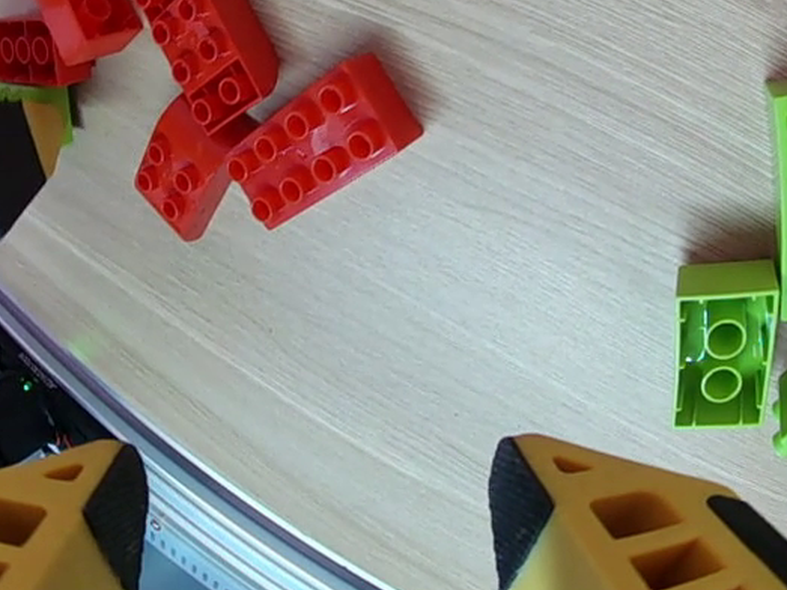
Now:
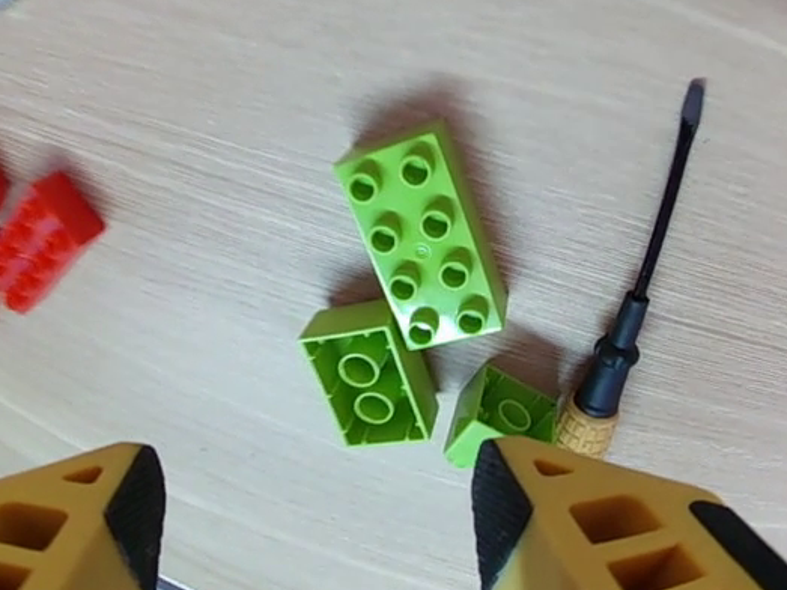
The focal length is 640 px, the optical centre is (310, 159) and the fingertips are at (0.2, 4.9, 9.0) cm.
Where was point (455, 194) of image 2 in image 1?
out of view
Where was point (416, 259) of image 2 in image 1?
out of view
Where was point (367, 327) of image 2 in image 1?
[756, 290]
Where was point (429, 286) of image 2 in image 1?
out of view
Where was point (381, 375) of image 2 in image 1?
[745, 347]
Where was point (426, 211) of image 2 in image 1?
out of view
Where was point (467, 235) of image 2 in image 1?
out of view
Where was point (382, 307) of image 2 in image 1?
[771, 269]
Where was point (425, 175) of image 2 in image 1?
out of view
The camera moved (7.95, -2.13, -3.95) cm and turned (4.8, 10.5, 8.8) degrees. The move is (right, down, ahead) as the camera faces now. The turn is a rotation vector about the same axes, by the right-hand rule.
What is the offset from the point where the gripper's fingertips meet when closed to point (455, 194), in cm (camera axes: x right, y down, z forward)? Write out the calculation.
Same point in image 1: out of view, so can't triangulate
Depth by eye ≈ 17.1 cm
Right of the camera = (x - centre x) · depth / focal length = (455 - 310) · 17.1 / 640 = 3.9 cm
Down from the camera = (y - centre y) · depth / focal length = (194 - 159) · 17.1 / 640 = 0.9 cm
From the fingertips = (right, down, depth) - fingertips = (3.9, 0.9, 17.1) - (0.2, 4.9, 9.0) = (3.7, -4.0, 8.1) cm
Between the fingers? no
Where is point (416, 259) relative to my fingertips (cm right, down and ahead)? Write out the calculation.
Same point in image 1: out of view, so can't triangulate
Depth by eye ≈ 18.0 cm
Right of the camera = (x - centre x) · depth / focal length = (416 - 310) · 18.0 / 640 = 3.0 cm
Down from the camera = (y - centre y) · depth / focal length = (259 - 159) · 18.0 / 640 = 2.8 cm
From the fingertips = (right, down, depth) - fingertips = (3.0, 2.8, 18.0) - (0.2, 4.9, 9.0) = (2.8, -2.1, 9.0) cm
Between the fingers? no
